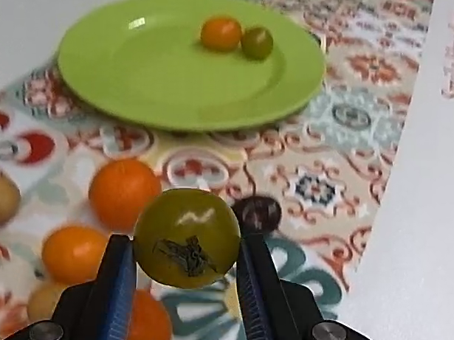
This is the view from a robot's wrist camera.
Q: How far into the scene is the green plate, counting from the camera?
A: The green plate lies at roughly 37.9 cm from the camera.
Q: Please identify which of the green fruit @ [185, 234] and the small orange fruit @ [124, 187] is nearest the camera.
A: Measured from the camera, the closer of the green fruit @ [185, 234] and the small orange fruit @ [124, 187] is the green fruit.
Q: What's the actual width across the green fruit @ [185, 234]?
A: Edge to edge, the green fruit @ [185, 234] spans 2.7 cm.
